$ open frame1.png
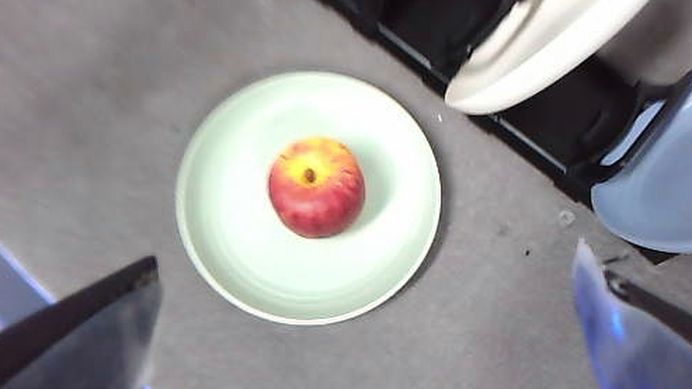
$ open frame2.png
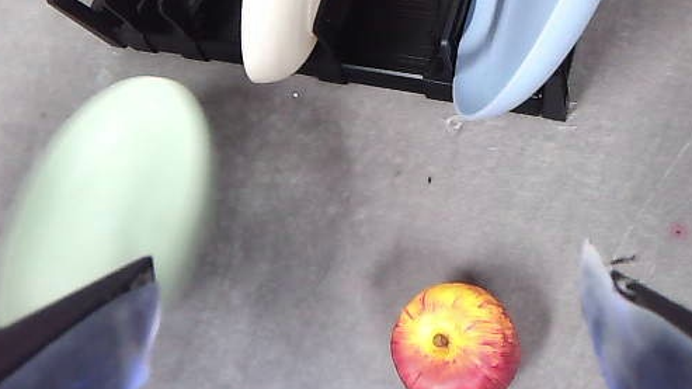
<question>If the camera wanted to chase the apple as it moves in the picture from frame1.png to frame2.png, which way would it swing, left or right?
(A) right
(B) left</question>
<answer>(A) right</answer>
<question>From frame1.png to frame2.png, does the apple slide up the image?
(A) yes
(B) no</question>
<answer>(B) no</answer>
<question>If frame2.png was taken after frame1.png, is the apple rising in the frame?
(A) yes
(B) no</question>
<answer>(B) no</answer>
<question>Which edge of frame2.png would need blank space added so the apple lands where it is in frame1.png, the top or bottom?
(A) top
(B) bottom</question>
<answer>(B) bottom</answer>
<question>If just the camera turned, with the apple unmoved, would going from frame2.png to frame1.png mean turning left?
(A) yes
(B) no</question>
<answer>(B) no</answer>
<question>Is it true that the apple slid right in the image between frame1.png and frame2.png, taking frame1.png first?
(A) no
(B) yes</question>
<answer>(B) yes</answer>
